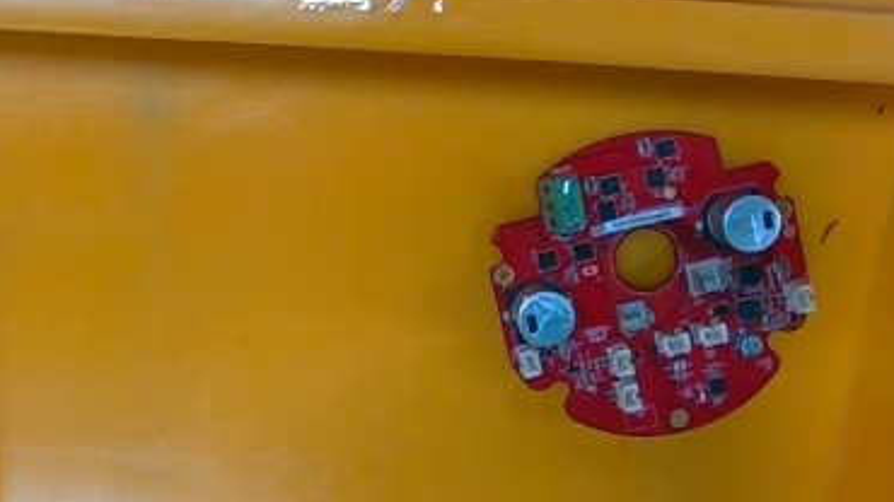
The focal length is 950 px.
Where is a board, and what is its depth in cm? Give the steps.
Pixel: (648, 281)
Endpoints: (497, 314), (803, 253)
Size in pixels = sqrt((803 - 497)^2 + (314 - 253)^2) = 312 px
True size ≈ 9.1 cm
Depth = focal length * true size / size in pixels = 950 * 9.1 / 312 = 27.7 cm
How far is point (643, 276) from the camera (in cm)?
28.3
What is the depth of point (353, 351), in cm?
29.7
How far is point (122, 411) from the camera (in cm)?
30.4
